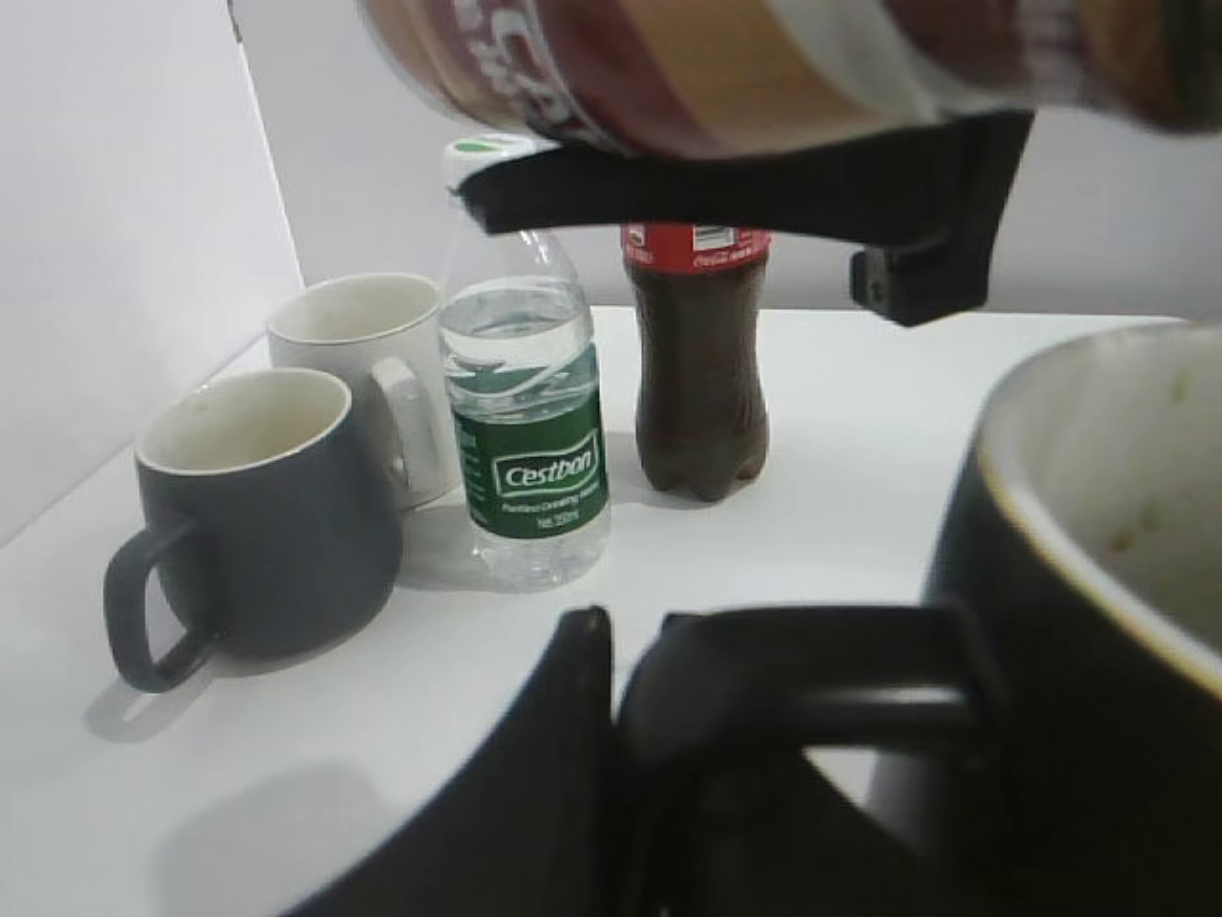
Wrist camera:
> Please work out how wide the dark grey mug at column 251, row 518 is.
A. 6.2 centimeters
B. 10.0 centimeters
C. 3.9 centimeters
B
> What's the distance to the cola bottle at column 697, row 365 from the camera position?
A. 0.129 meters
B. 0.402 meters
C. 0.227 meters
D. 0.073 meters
B
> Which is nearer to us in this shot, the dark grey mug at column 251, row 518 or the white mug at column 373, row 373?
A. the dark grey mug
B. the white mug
A
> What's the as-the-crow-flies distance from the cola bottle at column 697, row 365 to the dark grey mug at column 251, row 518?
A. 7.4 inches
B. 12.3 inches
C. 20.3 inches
A
